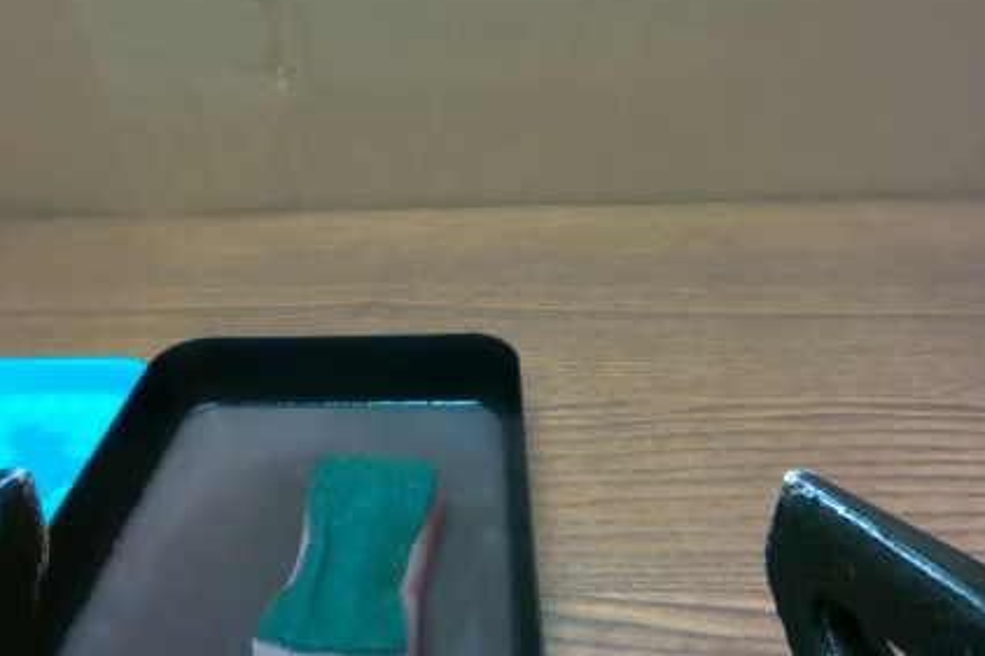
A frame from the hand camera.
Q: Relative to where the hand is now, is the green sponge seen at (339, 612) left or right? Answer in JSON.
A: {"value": "left"}
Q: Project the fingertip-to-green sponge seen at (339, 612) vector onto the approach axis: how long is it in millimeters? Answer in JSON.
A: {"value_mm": 112}
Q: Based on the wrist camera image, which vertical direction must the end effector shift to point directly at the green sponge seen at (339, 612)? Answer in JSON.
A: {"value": "down"}
